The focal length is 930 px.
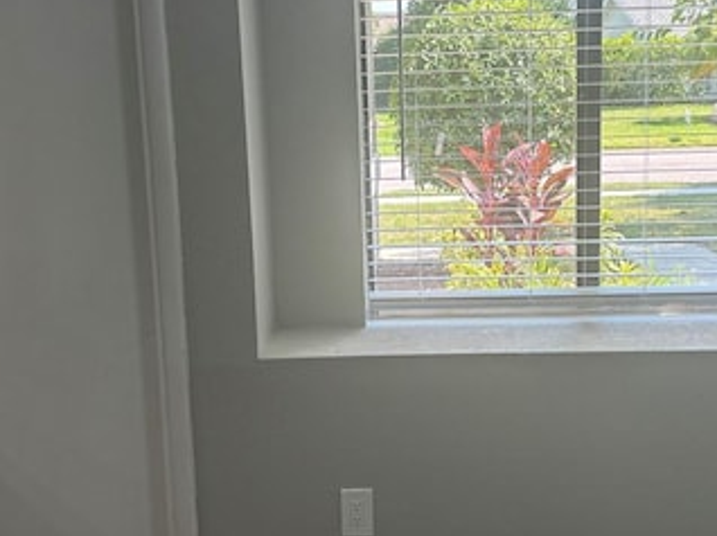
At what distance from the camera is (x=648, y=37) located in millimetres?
2354

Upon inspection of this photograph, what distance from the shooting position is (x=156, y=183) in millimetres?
2180

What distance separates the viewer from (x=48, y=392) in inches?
93.4

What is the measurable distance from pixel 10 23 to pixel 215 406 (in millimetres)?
1028

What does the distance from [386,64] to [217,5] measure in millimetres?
519

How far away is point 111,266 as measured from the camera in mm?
2297

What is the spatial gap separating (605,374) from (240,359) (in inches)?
34.5

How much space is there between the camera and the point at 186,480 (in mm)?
2308

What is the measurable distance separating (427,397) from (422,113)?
0.75m

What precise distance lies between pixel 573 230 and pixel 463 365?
0.53 metres

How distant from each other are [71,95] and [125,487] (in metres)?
0.99

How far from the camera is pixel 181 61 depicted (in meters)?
2.13

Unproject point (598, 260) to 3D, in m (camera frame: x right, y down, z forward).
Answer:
(0.65, -0.02, 2.47)

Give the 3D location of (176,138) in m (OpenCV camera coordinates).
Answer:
(-0.42, -0.30, 2.16)

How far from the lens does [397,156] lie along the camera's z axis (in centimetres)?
247

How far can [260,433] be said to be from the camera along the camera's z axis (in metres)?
2.28

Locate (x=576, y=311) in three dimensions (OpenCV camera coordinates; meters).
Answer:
(0.59, 0.12, 2.49)

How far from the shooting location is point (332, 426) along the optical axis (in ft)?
7.45
